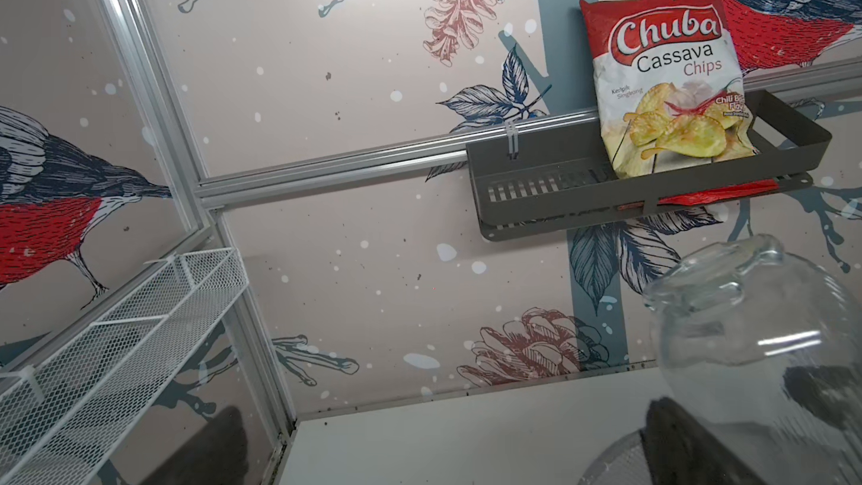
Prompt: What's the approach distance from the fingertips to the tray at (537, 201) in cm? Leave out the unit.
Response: 34.0

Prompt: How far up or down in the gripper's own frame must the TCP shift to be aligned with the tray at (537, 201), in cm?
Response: down 12.4

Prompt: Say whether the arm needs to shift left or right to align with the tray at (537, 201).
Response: right

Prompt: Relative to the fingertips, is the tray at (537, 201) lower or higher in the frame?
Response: higher

